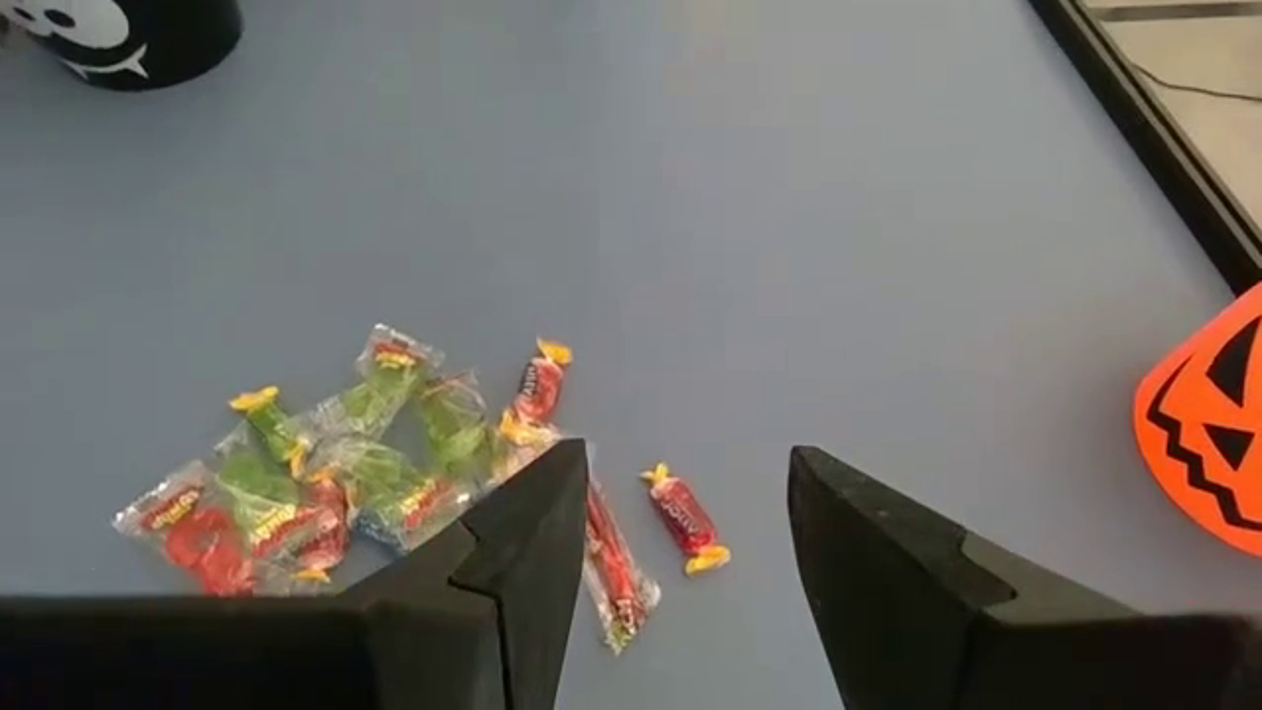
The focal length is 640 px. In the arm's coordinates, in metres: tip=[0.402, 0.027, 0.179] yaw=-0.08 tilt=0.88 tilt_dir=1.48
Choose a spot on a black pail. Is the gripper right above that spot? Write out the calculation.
Black pail: at (123, 34)
Going straight down, the gripper lands at: (655, 621)
Gap right in the image ~ -0.296 m
Gap up in the image ~ 0.294 m
Image right, in the arm's axes = (cos(yaw), sin(yaw)) = (cos(-0.08), sin(-0.08)) = (0.997, -0.080)
Image up, in the arm's axes = (-sin(yaw), cos(yaw)) = (0.080, 0.997)
Move = gap right * image right + gap up * image up = -0.296 * (0.997, -0.080) + 0.294 * (0.080, 0.997) = (-0.272, 0.317) m
New position = tip + move = (0.402, 0.027) + (-0.272, 0.317) = (0.130, 0.344) m
Length of the move = sqrt((-0.272)**2 + 0.317**2) = 0.418 m
Lined up (within 0.02 m)? 0.418 >= 0.02, so no
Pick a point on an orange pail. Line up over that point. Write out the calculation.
Orange pail: at (1207, 430)
Going straight down, the gripper lands at: (655, 621)
Gap right in the image ~ 0.248 m
Gap up in the image ~ 0.076 m
Image right, in the arm's axes = (cos(yaw), sin(yaw)) = (cos(-0.08), sin(-0.08)) = (0.997, -0.080)
Image up, in the arm's axes = (-sin(yaw), cos(yaw)) = (0.080, 0.997)
Move = gap right * image right + gap up * image up = 0.248 * (0.997, -0.080) + 0.076 * (0.080, 0.997) = (0.253, 0.056) m
New position = tip + move = (0.402, 0.027) + (0.253, 0.056) = (0.655, 0.083) m
Length of the move = sqrt(0.253**2 + 0.056**2) = 0.259 m
Lined up already (within 0.02 m)? 0.259 >= 0.02, so no
